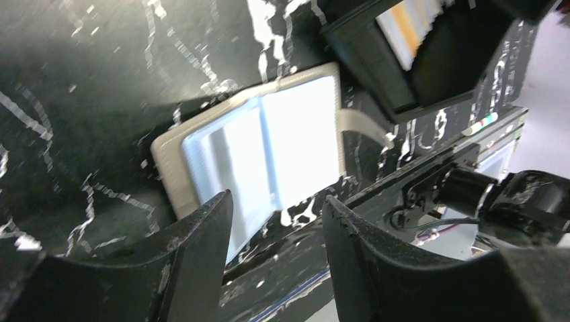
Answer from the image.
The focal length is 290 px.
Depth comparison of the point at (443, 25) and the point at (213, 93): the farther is the point at (443, 25).
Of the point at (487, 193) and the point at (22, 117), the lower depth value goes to the point at (22, 117).
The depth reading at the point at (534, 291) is 31 mm.
